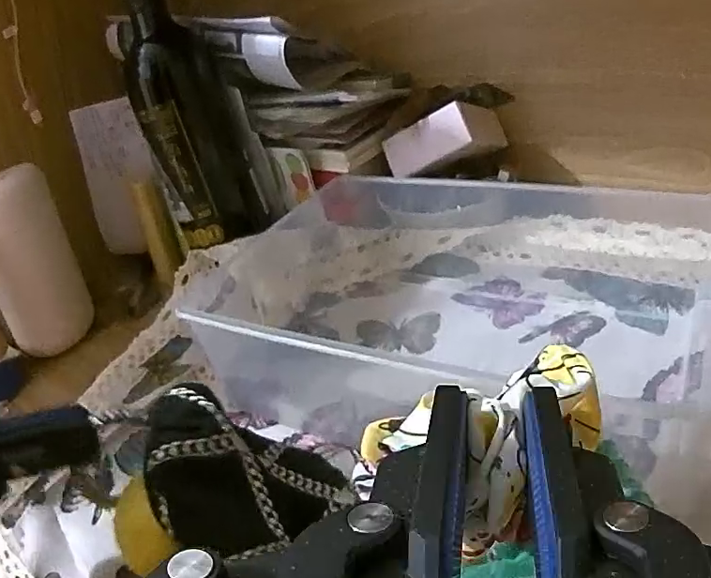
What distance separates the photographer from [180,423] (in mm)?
207

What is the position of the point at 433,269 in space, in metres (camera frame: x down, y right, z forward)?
(-0.013, 0.055, 0.402)

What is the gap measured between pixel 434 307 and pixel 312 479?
0.589 feet

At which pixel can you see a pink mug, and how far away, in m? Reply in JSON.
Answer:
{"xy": [26, 264], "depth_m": 0.419}

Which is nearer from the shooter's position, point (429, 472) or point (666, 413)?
point (429, 472)

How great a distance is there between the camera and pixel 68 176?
487 mm

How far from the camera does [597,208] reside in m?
0.301

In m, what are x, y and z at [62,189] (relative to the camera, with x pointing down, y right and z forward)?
(-0.086, -0.276, 0.482)

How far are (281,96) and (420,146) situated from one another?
118mm

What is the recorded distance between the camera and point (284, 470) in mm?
214

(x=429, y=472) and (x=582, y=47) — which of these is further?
(x=582, y=47)

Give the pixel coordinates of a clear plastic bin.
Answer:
(467, 292)

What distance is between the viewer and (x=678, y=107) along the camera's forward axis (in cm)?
35.9

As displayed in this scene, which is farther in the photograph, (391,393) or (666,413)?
(391,393)

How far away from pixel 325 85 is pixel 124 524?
35.2 cm

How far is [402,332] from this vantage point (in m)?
0.356

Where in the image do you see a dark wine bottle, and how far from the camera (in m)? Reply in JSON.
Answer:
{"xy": [167, 114], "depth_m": 0.389}

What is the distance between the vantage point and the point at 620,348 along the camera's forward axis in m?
0.290

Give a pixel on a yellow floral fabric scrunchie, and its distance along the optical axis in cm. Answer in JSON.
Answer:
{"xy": [555, 378], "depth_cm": 12.0}

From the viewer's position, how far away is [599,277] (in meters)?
0.347

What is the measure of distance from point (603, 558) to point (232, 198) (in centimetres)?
40.3
